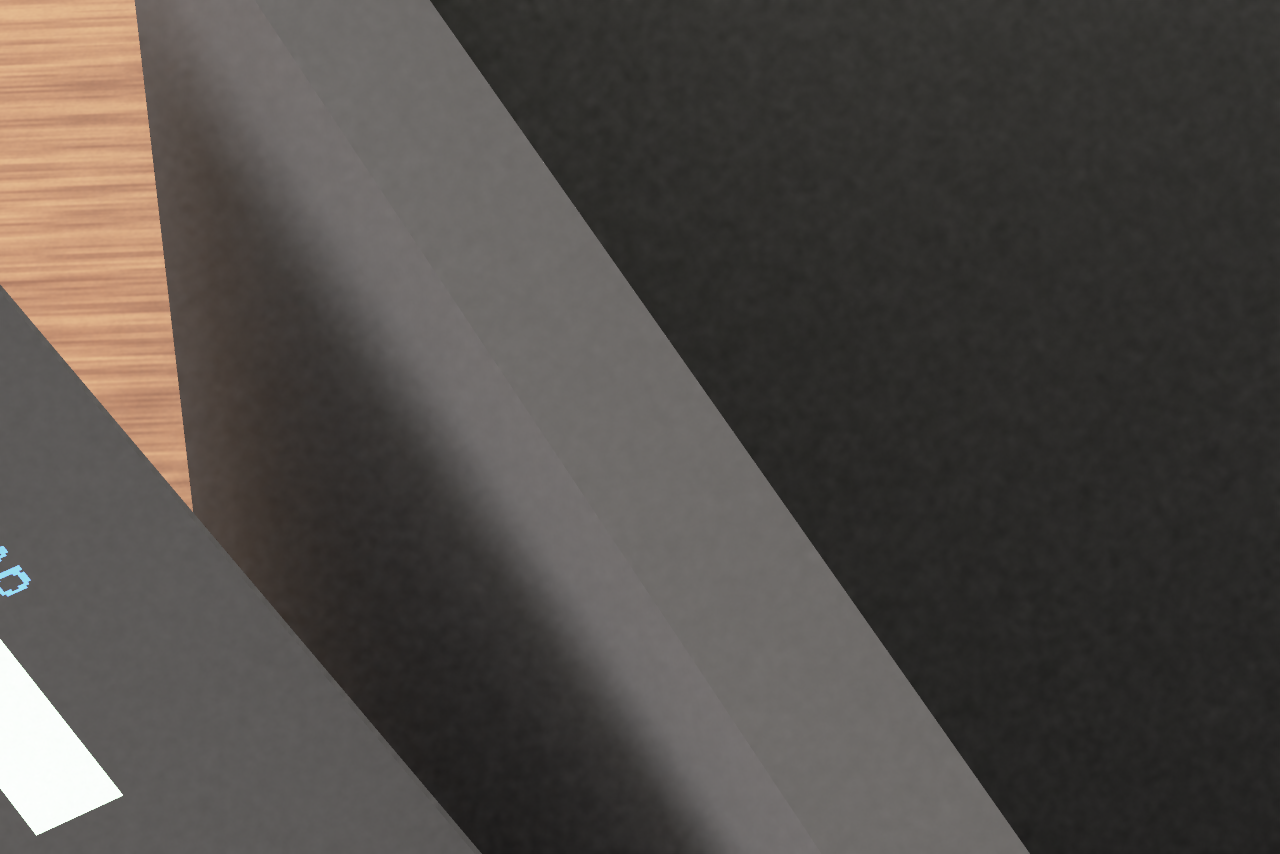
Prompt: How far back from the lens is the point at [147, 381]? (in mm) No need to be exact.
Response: ~773 millimetres

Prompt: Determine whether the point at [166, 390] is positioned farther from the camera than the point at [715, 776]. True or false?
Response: True

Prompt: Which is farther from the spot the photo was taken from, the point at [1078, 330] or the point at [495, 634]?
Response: The point at [1078, 330]

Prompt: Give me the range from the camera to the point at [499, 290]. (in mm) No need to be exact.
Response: ~451 millimetres

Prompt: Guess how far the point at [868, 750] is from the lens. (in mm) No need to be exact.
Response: ~411 millimetres

